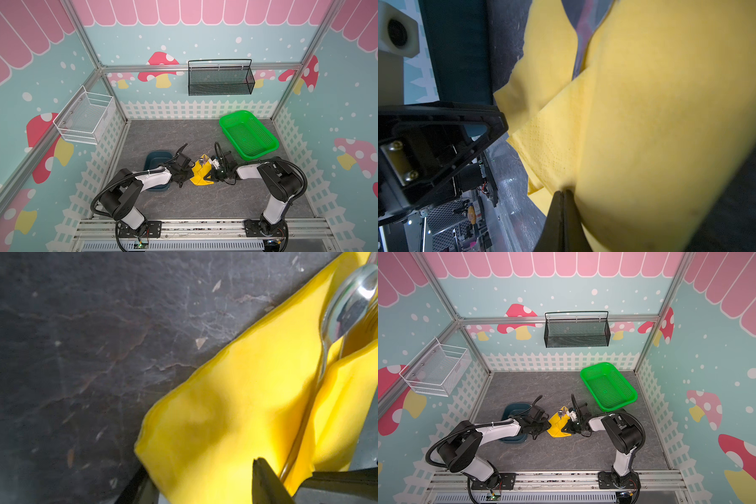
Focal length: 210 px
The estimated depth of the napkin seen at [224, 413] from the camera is 4 inches.
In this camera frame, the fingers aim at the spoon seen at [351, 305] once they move up.
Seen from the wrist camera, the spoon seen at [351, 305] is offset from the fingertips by 3 inches right.
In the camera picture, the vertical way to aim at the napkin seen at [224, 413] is up.
